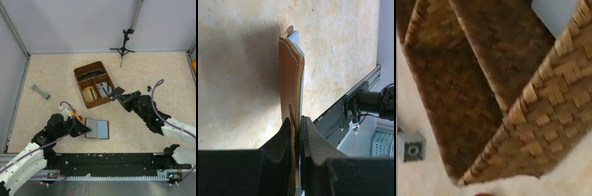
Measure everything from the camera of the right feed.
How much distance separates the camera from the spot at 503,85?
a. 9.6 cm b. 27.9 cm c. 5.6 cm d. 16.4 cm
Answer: b. 27.9 cm
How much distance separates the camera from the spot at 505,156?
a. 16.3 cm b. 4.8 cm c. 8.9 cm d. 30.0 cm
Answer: d. 30.0 cm
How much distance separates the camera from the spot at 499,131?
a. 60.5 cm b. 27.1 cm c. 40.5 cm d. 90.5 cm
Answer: b. 27.1 cm
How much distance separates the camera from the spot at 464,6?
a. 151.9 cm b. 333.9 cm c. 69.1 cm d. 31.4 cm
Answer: d. 31.4 cm
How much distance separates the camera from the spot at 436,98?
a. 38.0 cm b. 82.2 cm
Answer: a. 38.0 cm
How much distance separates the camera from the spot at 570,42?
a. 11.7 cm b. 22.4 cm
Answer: b. 22.4 cm
